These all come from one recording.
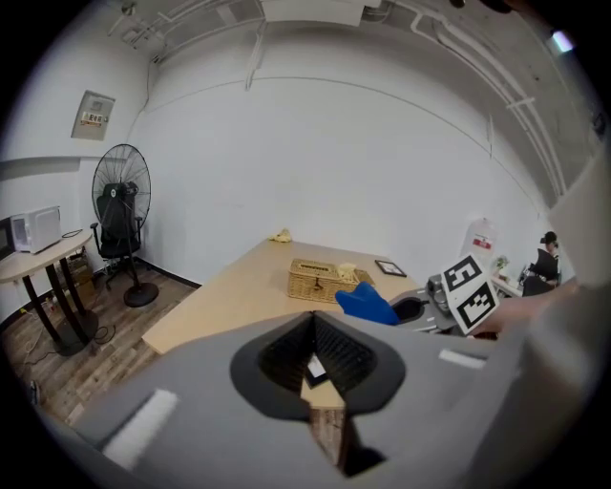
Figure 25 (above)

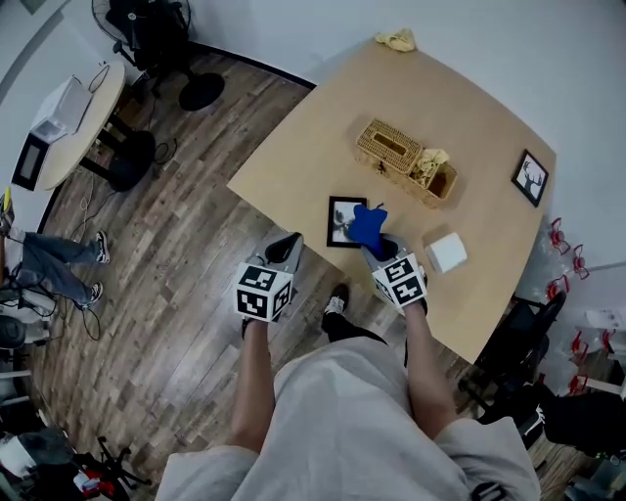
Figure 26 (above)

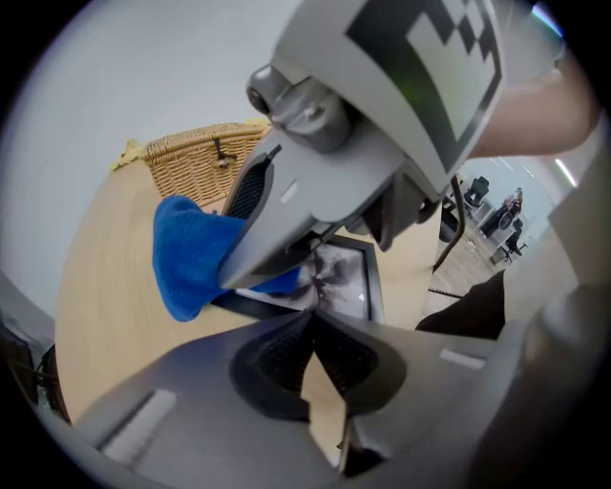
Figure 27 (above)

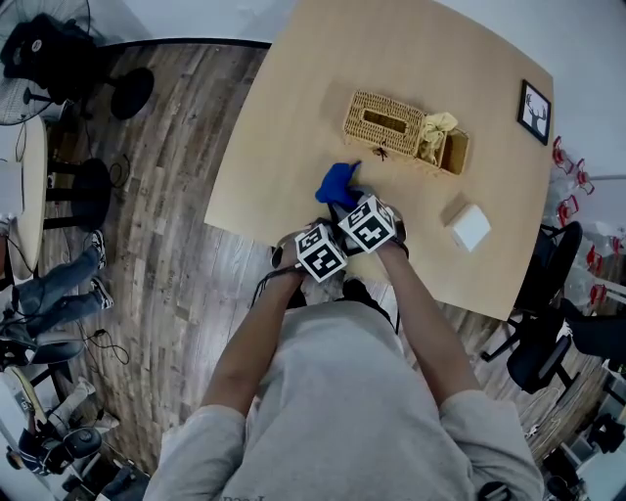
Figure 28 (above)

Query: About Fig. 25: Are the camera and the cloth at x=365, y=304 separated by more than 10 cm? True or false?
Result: True
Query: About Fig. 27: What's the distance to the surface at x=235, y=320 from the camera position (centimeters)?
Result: 10.8 cm
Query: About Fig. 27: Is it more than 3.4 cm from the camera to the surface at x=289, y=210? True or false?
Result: True
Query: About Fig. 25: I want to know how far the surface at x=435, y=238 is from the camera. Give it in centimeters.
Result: 102.9 cm
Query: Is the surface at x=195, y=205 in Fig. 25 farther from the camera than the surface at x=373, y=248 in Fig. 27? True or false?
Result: True
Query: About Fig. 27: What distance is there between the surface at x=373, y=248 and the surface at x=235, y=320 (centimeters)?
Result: 17.4 cm
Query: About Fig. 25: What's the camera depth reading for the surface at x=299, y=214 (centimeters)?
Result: 109.3 cm
